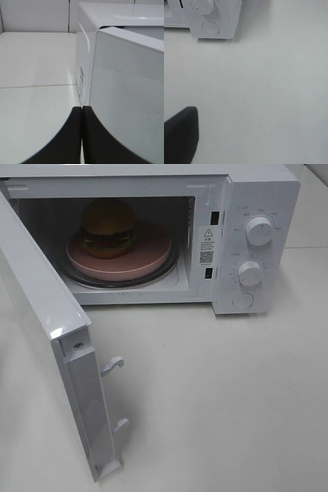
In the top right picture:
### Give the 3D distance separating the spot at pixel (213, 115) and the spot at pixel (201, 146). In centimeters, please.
5.5 cm.

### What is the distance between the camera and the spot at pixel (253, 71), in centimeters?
47.5 cm.

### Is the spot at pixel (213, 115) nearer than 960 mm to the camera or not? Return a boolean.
True

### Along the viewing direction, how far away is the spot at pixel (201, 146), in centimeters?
38.0 cm.

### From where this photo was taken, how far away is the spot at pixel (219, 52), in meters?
0.517 m.

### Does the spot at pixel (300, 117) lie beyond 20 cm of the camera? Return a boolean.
True

